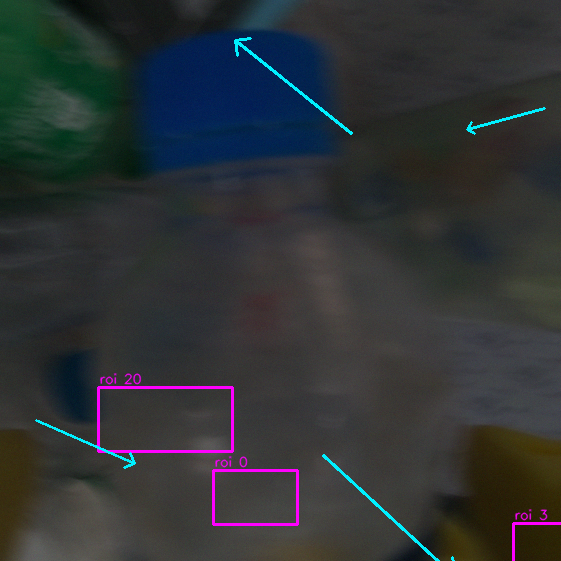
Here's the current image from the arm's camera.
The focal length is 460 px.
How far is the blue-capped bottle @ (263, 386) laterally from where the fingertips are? right 0.003 m
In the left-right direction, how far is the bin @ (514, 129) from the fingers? right 0.212 m
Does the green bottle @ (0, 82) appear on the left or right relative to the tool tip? left
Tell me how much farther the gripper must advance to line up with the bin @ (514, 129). 0.308 m
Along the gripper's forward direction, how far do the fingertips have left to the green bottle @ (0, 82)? 0.077 m
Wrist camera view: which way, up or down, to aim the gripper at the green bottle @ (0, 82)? up
